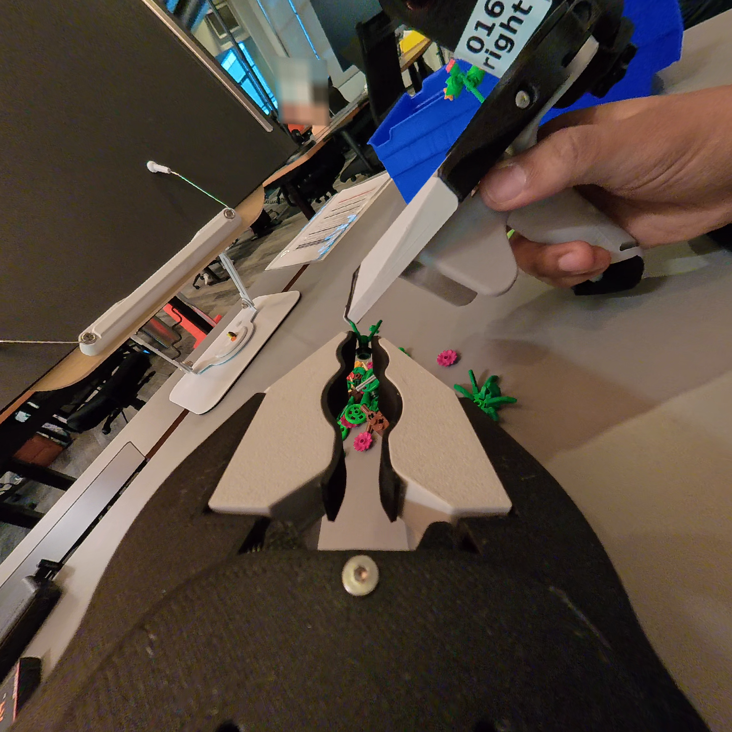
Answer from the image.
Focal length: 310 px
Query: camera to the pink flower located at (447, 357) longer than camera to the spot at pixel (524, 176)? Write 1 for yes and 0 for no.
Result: 1
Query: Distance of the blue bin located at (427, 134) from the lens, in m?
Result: 0.368 m
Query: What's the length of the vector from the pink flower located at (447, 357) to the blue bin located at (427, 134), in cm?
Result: 30.4 cm
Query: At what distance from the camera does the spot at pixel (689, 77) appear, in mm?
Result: 297 mm
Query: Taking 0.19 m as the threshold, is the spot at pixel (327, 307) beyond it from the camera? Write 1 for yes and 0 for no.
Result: 1
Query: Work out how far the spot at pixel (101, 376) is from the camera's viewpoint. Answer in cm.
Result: 181.7 cm
